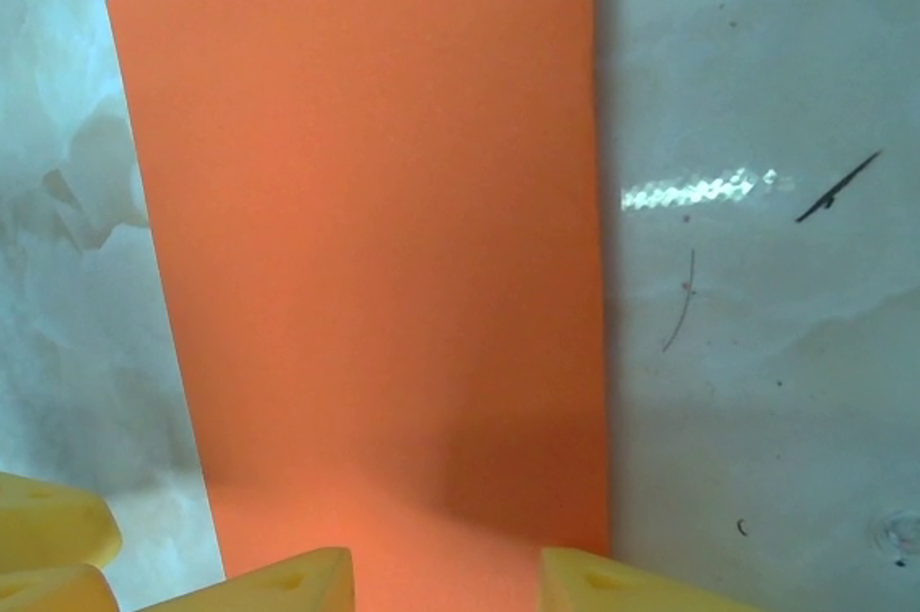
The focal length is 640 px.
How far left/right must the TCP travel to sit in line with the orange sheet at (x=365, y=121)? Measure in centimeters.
I'd say 1.3 centimeters left.

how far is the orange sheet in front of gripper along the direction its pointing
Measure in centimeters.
3.7 centimeters along the approach axis.

